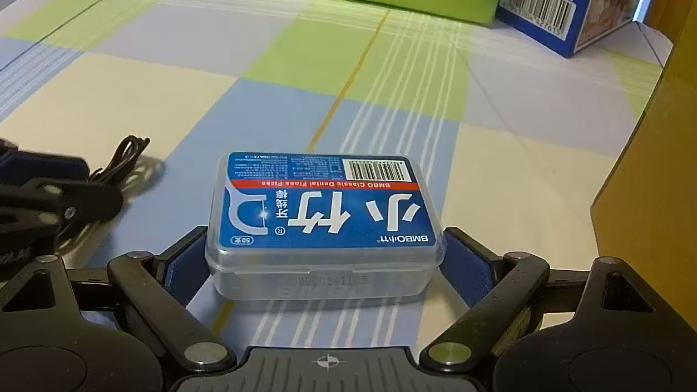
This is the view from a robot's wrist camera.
> Report the depth value at the blue label located at (280, 201).
A) 0.054 metres
B) 0.131 metres
C) 0.084 metres
B
> How far into the scene is the brown cardboard box located at (672, 199), counting from the camera?
A) 0.530 metres
B) 0.117 metres
C) 0.249 metres
D) 0.055 metres
B
> Looking at this picture, how long is the blue label located at (280, 201)?
A) 0.127 metres
B) 0.067 metres
B
